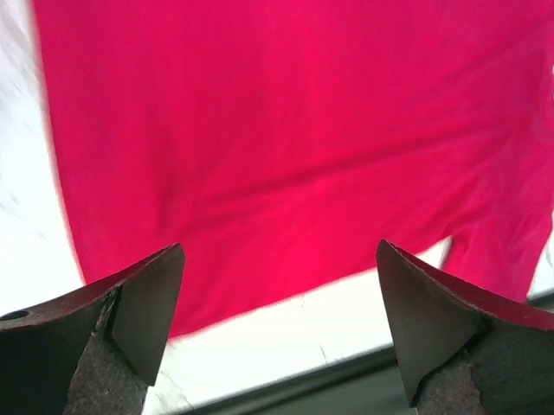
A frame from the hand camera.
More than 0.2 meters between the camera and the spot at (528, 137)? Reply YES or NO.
YES
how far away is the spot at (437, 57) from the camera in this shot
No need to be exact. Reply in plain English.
Close to 0.42 meters.
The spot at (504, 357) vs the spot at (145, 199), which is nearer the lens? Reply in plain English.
The spot at (504, 357) is the nearer one.
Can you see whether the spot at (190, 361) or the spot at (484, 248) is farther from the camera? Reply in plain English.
The spot at (484, 248) is further.
